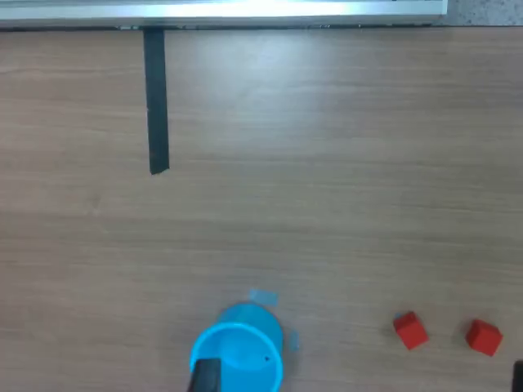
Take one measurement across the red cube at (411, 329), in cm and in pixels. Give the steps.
Actual size ~ 2.7 cm
Opposite edges: (399, 336), (421, 324)
Size in the image = sqrt((421 - 399)**2 + (336 - 324)**2) = 25 px
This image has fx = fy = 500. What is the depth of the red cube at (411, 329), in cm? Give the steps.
Depth = focal length * actual size / size in the image = 500 * 2.7 / 25 = 54.0 cm
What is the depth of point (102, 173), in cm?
58.4
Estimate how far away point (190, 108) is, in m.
0.553
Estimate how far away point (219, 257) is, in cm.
58.3
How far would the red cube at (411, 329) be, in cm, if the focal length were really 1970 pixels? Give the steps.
Depth = focal length * actual size / size in the image = 1970 * 2.7 / 25 = 212.8 cm
